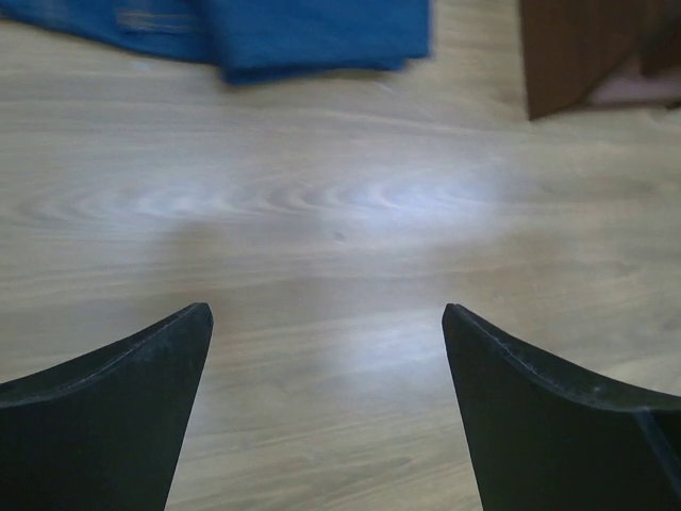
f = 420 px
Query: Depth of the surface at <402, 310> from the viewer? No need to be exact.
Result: around 32 centimetres
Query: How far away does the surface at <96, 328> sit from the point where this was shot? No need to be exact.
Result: around 25 centimetres
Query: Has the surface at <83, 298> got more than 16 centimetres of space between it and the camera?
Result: yes
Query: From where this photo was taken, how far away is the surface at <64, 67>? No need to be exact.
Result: around 24 centimetres
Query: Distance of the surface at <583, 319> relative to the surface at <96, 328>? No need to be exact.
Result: around 40 centimetres
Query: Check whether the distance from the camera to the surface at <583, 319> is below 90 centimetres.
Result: yes
